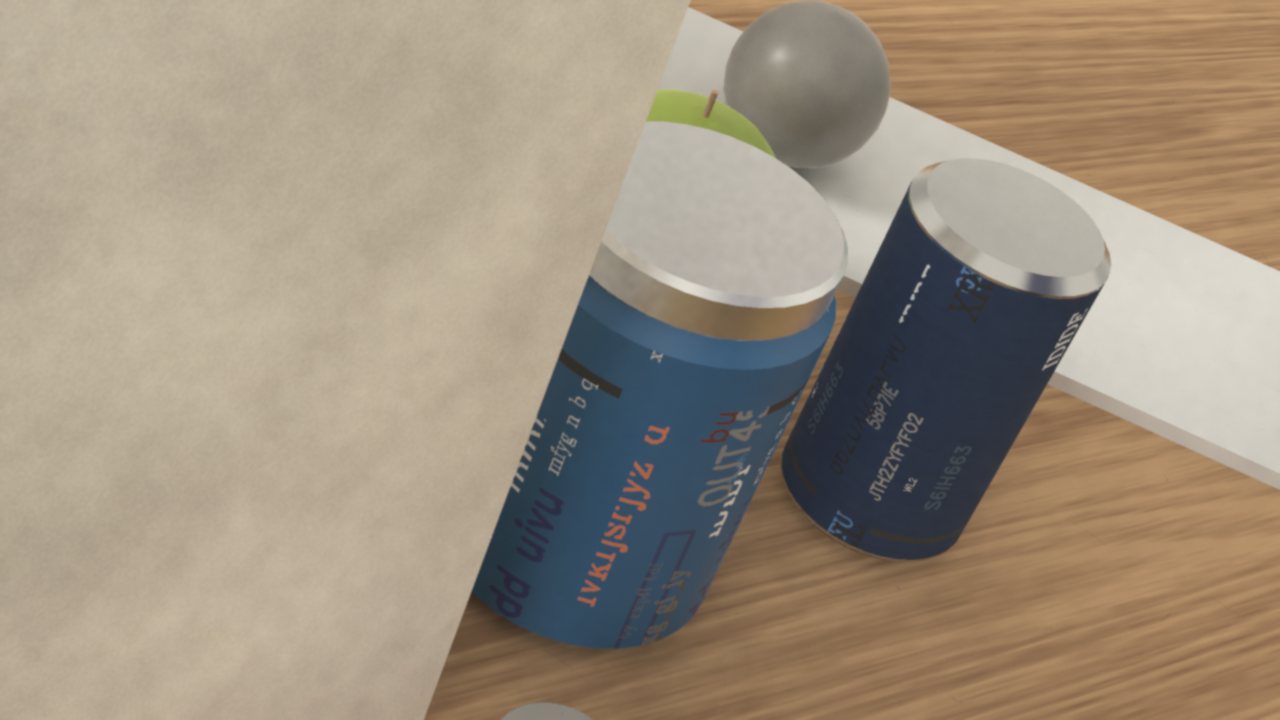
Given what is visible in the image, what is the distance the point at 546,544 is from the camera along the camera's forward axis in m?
0.558

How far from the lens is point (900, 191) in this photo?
831mm

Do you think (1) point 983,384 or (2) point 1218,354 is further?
(2) point 1218,354

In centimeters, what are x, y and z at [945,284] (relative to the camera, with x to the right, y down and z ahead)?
(9.0, -2.2, 59.2)

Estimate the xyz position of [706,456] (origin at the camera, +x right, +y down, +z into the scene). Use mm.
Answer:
(18, 26, 537)

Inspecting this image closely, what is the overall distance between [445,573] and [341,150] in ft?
0.539

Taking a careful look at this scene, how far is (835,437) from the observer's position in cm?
64.0

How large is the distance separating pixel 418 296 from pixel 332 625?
0.102 metres

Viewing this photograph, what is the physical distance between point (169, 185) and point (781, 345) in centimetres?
23.2

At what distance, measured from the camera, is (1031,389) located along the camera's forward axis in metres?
0.617

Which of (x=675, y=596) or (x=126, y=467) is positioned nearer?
(x=126, y=467)

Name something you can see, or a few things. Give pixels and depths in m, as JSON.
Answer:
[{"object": "can", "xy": [942, 357], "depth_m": 0.604}]

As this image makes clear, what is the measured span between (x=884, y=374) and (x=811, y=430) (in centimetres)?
4.3

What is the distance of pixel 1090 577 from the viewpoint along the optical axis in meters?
0.686

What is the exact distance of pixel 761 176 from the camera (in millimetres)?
554

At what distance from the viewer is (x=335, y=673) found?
481mm

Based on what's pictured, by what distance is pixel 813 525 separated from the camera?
66.2cm

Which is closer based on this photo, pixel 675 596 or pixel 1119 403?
pixel 675 596
